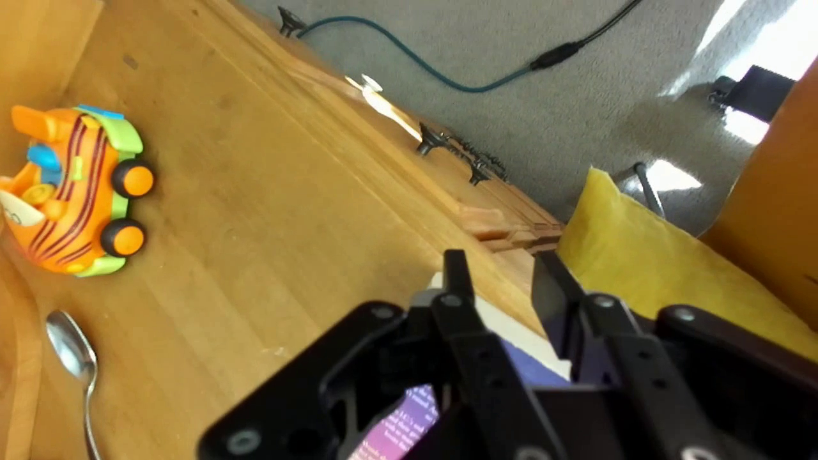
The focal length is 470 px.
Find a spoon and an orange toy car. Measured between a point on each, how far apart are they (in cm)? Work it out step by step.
Spoon: pixel (69, 342), depth ≈ 36.5 cm
Orange toy car: pixel (64, 200), depth ≈ 31.0 cm
Gap across the image ≈ 11.3 cm
Depth gap = 36.5 - 31.0 = 5.5 cm
Distance = √(gap across the image² + depth gap²) = √(11.3² + 5.5²) = 12.6 cm
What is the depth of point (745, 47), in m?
0.821
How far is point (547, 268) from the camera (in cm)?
15.4
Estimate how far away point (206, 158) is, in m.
0.324
